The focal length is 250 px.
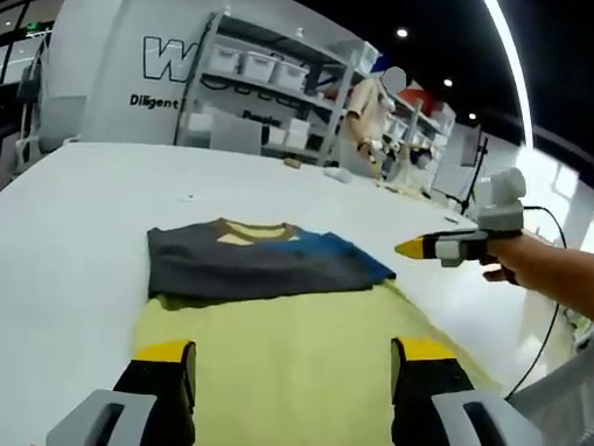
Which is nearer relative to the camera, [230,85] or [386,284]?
[386,284]

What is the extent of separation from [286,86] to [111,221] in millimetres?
2177

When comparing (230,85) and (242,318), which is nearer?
(242,318)

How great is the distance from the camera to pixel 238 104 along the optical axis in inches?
98.33

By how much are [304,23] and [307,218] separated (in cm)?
305.2

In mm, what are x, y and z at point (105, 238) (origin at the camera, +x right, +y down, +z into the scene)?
(-259, 19, 261)

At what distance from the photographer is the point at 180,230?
1.102 ft

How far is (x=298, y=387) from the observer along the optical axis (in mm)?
170

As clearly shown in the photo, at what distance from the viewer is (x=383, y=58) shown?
3200 mm

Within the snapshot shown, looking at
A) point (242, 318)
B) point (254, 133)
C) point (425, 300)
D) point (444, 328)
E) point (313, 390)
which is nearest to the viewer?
point (313, 390)

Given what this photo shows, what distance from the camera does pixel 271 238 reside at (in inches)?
15.60

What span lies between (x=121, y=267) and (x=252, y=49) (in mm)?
2804

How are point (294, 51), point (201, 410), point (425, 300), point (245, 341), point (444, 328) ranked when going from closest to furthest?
point (201, 410), point (245, 341), point (444, 328), point (425, 300), point (294, 51)

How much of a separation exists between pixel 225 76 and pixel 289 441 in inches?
85.76

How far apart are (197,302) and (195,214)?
0.219 meters

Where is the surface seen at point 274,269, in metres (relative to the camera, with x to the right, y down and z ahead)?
(-0.027, 0.057, 0.301)

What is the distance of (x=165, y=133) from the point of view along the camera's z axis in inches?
86.20

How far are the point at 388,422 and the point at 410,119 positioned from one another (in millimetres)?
4299

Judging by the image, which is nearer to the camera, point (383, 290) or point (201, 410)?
point (201, 410)

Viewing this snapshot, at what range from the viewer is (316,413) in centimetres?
14.9

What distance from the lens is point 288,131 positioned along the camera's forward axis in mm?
2409

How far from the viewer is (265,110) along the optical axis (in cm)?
270.2

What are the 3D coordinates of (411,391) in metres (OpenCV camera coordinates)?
(0.038, 0.055, 0.061)
